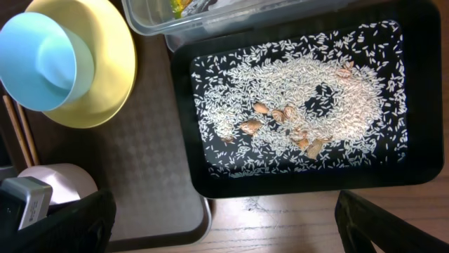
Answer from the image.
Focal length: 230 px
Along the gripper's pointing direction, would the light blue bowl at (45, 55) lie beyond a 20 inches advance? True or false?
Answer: false
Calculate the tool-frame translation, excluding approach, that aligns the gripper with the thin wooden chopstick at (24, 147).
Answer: left by 13 inches, down by 4 inches
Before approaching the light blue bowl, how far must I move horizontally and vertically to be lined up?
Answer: left by 10 inches, up by 1 inch
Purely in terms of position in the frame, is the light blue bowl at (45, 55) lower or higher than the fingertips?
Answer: higher
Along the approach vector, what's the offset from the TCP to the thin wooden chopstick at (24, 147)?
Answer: about 9 inches
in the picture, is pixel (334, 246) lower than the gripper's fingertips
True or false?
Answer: true
